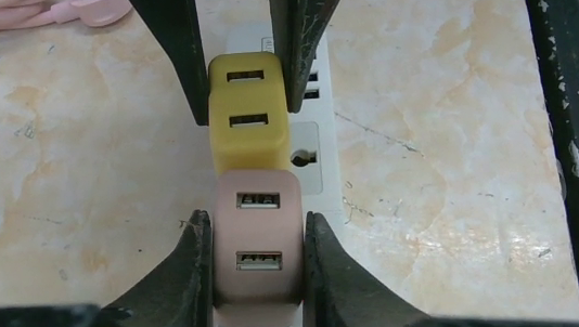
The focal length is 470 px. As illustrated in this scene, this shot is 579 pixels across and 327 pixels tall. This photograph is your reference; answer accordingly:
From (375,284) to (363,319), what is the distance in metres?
0.02

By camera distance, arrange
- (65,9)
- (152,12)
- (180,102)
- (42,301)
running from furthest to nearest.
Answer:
(65,9), (180,102), (42,301), (152,12)

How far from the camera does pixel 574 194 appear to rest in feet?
0.69

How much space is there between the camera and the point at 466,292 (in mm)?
195

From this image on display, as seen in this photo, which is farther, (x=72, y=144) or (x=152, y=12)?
(x=72, y=144)

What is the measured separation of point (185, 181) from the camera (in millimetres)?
226

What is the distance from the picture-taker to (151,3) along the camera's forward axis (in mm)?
116

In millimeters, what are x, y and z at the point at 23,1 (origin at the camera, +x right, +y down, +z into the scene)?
(-156, -95, 264)

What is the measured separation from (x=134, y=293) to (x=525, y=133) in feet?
0.67

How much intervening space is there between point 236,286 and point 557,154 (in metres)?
0.17

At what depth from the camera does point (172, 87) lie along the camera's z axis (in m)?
0.25

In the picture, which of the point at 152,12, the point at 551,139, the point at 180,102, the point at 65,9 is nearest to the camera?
the point at 152,12

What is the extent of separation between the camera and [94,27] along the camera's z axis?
27.5 cm

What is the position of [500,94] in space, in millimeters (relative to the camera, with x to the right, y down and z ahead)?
(105, -34, 238)

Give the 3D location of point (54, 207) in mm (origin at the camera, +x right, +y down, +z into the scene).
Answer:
(-116, 22, 224)

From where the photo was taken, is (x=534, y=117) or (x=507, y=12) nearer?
(x=534, y=117)

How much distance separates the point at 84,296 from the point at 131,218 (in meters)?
0.04

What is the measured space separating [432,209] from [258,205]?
0.356ft

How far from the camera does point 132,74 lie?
0.26 meters

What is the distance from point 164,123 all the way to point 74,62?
2.97 inches

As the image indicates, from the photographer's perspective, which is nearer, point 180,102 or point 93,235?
point 93,235

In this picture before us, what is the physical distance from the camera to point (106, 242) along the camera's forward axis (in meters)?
0.21

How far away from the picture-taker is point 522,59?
0.25 meters
